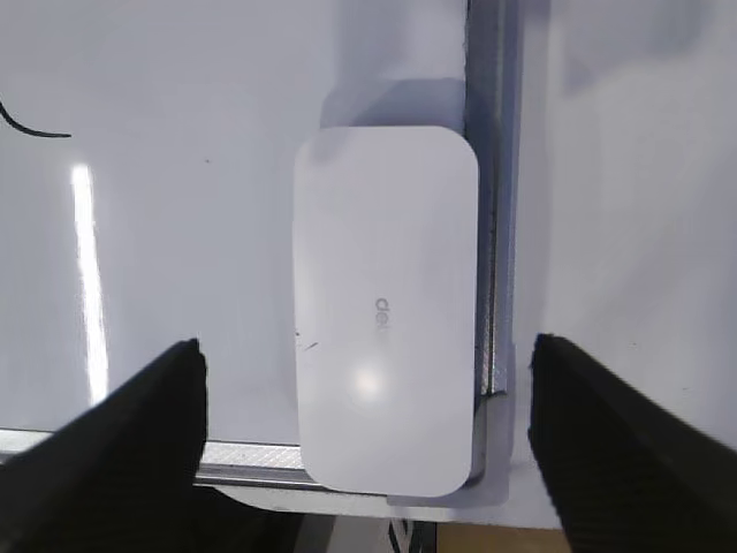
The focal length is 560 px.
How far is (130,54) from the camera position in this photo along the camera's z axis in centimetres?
20.9

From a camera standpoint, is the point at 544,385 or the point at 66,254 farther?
the point at 66,254

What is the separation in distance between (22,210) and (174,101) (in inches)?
3.01

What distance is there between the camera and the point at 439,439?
0.193 metres

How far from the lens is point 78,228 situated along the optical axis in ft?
0.732

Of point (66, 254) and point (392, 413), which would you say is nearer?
point (392, 413)

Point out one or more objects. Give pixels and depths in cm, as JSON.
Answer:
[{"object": "eraser", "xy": [386, 312], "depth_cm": 18.4}]

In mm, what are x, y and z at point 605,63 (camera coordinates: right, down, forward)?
(83, -68, 201)

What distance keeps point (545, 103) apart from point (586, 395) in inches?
5.48

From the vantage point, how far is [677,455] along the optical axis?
0.248 feet

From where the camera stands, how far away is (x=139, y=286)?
0.225 meters

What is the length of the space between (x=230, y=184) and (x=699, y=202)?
172mm

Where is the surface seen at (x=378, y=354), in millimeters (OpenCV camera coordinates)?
(2, 33, 187)

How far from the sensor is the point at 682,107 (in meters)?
0.201

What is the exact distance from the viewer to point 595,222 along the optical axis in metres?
0.211

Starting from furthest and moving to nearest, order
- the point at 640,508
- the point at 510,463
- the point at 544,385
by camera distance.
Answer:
1. the point at 510,463
2. the point at 544,385
3. the point at 640,508

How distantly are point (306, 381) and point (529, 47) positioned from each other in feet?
0.461

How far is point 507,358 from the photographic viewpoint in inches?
8.54
